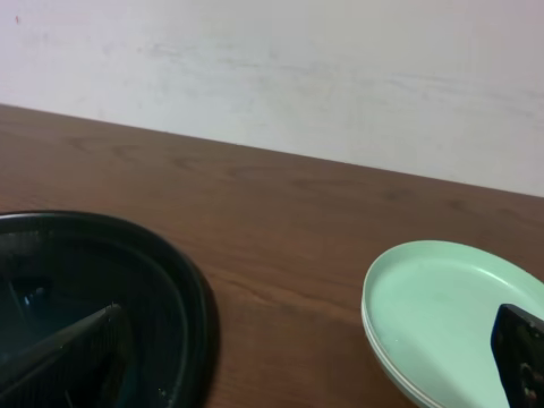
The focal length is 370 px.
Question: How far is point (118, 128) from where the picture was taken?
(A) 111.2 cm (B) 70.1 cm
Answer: B

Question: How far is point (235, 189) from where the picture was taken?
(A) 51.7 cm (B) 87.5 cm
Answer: A

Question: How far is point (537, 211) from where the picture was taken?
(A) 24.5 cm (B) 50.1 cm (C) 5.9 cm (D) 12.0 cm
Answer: B

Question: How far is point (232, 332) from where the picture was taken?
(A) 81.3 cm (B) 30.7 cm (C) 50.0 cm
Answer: B

